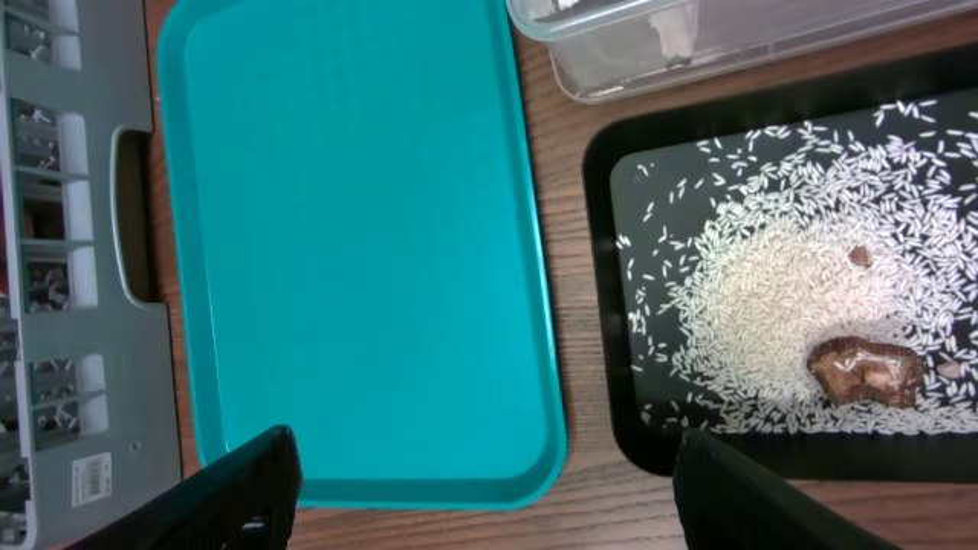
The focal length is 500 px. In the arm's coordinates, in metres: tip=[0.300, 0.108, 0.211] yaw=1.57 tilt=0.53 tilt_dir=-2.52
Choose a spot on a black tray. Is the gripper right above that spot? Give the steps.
Black tray: at (803, 456)
Going straight down, the gripper lands at: (602, 330)
Gap right in the image ~ 0.104 m
Gap up in the image ~ -0.062 m
Image right, in the arm's axes = (cos(yaw), sin(yaw)) = (cos(1.57), sin(1.57)) = (0.001, 1.000)
Image up, in the arm's axes = (-sin(yaw), cos(yaw)) = (-1.000, 0.001)
Move = gap right * image right + gap up * image up = 0.104 * (0.001, 1.000) + (-0.062) * (-1.000, 0.001) = (0.062, 0.104) m
Goal = tip + move = (0.300, 0.108) + (0.062, 0.104) = (0.362, 0.212) m
Distance to move = sqrt(0.062**2 + 0.104**2) = 0.121 m
Lined up (within 0.02 m)? 0.121 >= 0.02, so no
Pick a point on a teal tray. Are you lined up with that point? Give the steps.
Teal tray: at (369, 323)
Going straight down, the gripper lands at: (602, 330)
Gap right in the image ~ -0.166 m
Gap up in the image ~ -0.003 m
Image right, in the arm's axes = (cos(yaw), sin(yaw)) = (cos(1.57), sin(1.57)) = (0.001, 1.000)
Image up, in the arm's axes = (-sin(yaw), cos(yaw)) = (-1.000, 0.001)
Move = gap right * image right + gap up * image up = -0.166 * (0.001, 1.000) + (-0.003) * (-1.000, 0.001) = (0.003, -0.166) m
Goal = tip + move = (0.300, 0.108) + (0.003, -0.166) = (0.303, -0.058) m
Distance to move = sqrt(0.003**2 + (-0.166)**2) = 0.166 m
Lined up (within 0.02 m)? 0.166 >= 0.02, so no
